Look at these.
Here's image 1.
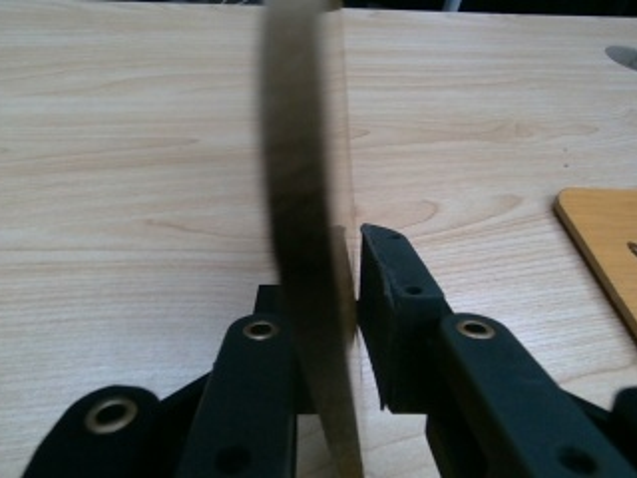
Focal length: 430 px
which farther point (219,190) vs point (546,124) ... Point (546,124)
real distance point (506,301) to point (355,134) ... 12.3 cm
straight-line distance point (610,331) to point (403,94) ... 18.1 cm
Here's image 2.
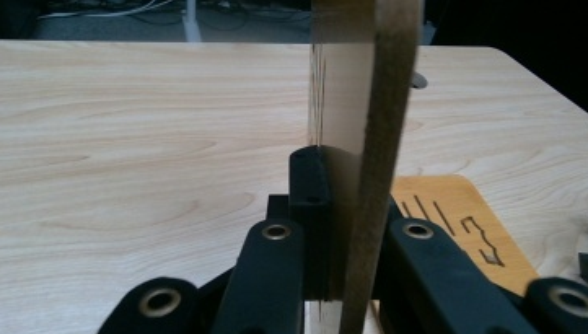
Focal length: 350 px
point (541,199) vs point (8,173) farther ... Point (541,199)
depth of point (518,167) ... 37.4 cm
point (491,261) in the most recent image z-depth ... 26.9 cm
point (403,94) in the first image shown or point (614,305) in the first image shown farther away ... Point (403,94) in the first image shown
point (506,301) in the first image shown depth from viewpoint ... 18.8 cm
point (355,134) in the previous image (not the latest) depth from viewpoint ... 25.2 cm
